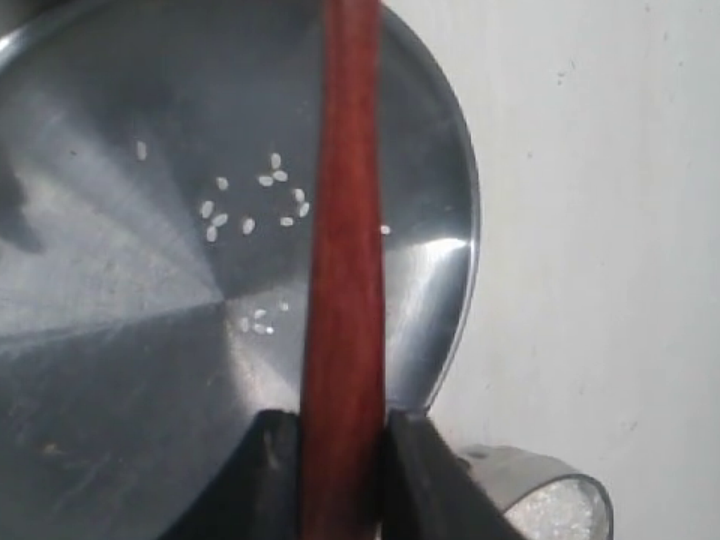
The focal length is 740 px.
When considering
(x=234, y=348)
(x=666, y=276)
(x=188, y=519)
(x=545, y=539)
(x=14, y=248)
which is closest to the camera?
(x=188, y=519)

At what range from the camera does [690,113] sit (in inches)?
15.60

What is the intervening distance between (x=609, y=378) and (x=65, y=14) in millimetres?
358

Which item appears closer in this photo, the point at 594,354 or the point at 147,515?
the point at 147,515

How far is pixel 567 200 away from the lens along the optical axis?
1.130 feet

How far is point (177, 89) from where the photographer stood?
0.198 m

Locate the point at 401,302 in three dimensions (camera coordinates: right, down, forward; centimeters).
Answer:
(1.6, 1.2, 27.8)

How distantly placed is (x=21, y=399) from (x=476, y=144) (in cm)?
18.4

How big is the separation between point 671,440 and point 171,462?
1.297 feet

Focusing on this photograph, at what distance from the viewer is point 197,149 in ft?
0.684

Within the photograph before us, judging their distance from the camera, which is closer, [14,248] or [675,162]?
[14,248]

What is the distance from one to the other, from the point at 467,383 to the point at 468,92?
13.1 centimetres

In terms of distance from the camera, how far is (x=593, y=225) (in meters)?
0.366

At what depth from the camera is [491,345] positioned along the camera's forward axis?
0.338m

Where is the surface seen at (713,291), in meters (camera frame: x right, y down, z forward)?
(0.229, 0.014, 0.488)

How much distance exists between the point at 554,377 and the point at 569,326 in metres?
0.028

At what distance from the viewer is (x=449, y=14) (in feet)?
0.852

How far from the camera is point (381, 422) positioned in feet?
0.360

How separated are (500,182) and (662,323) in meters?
0.202

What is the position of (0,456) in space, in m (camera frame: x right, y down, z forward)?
(-0.096, 0.050, 0.197)

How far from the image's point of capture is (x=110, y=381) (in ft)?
0.703

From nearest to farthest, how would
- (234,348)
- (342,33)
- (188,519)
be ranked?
(188,519), (342,33), (234,348)

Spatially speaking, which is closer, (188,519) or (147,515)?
(188,519)
